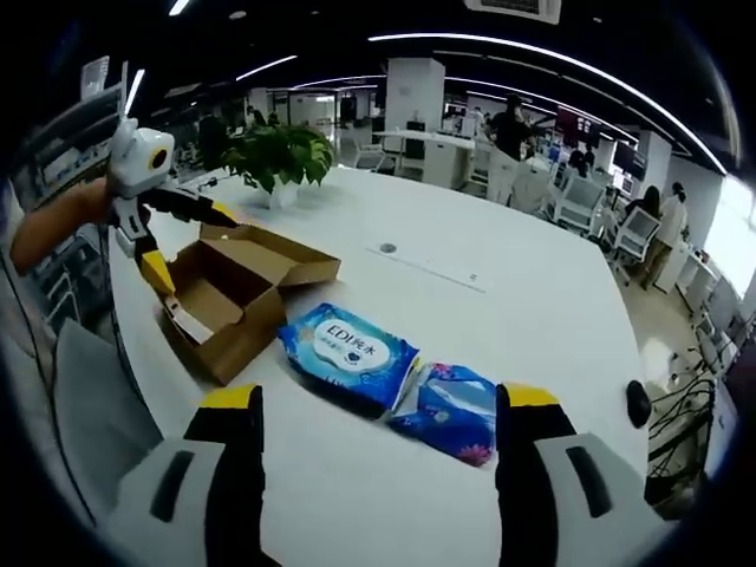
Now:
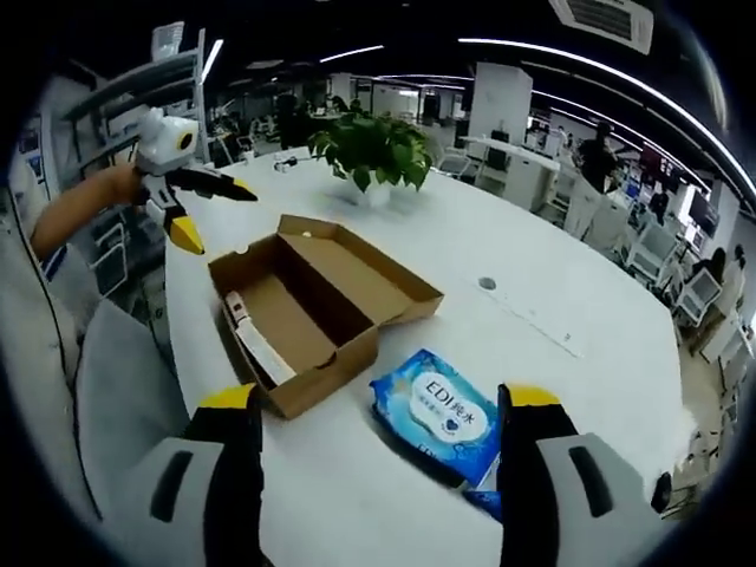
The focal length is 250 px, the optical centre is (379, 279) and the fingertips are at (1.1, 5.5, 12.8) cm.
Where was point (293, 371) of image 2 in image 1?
[212, 332]
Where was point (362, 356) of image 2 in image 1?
[270, 317]
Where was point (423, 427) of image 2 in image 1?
[328, 362]
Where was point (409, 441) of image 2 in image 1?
[316, 375]
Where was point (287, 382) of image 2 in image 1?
[208, 340]
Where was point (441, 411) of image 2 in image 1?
[342, 347]
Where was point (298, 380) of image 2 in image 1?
[217, 339]
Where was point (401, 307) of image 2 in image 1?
[288, 268]
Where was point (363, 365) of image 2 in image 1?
[275, 326]
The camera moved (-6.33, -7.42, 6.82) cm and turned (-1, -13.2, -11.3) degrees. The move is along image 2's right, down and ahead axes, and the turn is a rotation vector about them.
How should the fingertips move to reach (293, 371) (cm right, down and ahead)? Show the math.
Same point in image 1: (212, 332)
Lens distortion: too large to triangulate
Estimated depth ≈ 26.5 cm
Right of the camera ≈ -10.0 cm
Down from the camera ≈ 10.7 cm
Offset = (right, down, depth) - fingertips = (-10.0, 10.7, 26.5) - (1.1, 5.5, 12.8) = (-11.1, 5.2, 13.7) cm
Between the fingers? no
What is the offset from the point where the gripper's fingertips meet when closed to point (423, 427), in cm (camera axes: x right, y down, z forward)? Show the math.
Same point in image 1: (328, 362)
Lens distortion: too large to triangulate
Estimated depth ≈ 24.3 cm
Right of the camera ≈ 5.0 cm
Down from the camera ≈ 16.6 cm
Offset = (right, down, depth) - fingertips = (5.0, 16.6, 24.3) - (1.1, 5.5, 12.8) = (3.9, 11.1, 11.5) cm
Between the fingers? no
